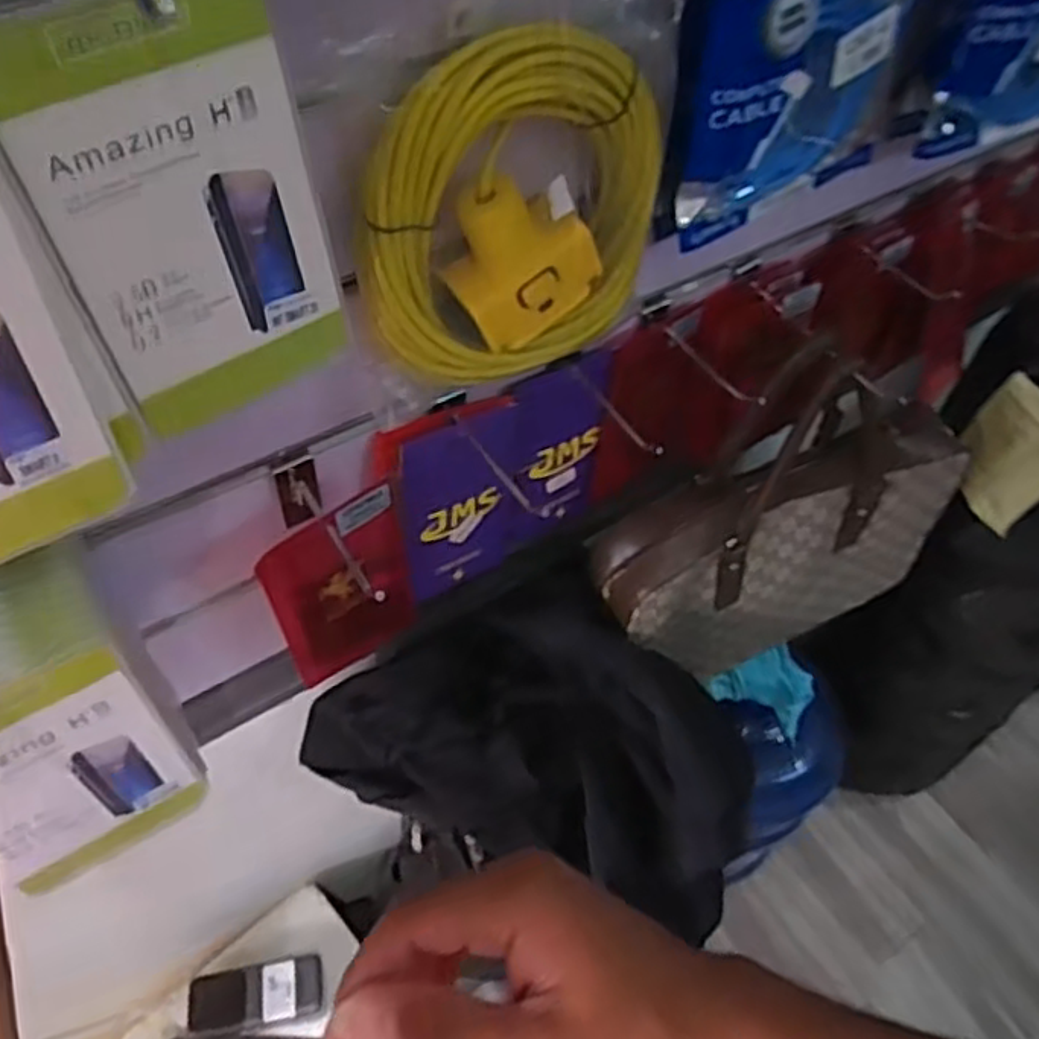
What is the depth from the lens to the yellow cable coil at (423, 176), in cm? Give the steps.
Edges: (505, 27), (505, 378)
Physical size parallel to the image plane ≈ 17.4 cm
Apparent size = 378 − 27 = 351 px
Focal length ≈ 900 px
Depth = focal length × physical size ÷ apparent size = 900 × 17.4 ÷ 351 = 44.6 cm
